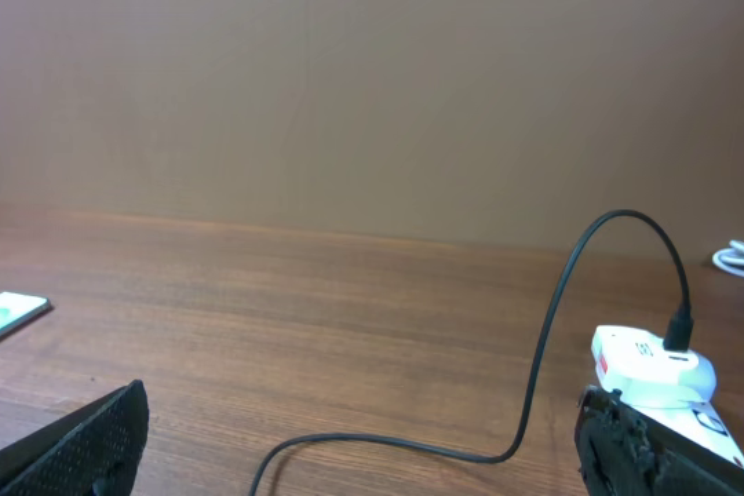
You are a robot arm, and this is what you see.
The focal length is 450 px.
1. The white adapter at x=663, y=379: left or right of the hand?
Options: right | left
right
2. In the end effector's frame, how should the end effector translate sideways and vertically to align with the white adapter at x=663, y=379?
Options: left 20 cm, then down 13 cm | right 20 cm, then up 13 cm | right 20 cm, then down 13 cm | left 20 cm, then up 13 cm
right 20 cm, then down 13 cm
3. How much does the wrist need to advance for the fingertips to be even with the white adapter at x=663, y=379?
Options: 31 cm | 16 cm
16 cm
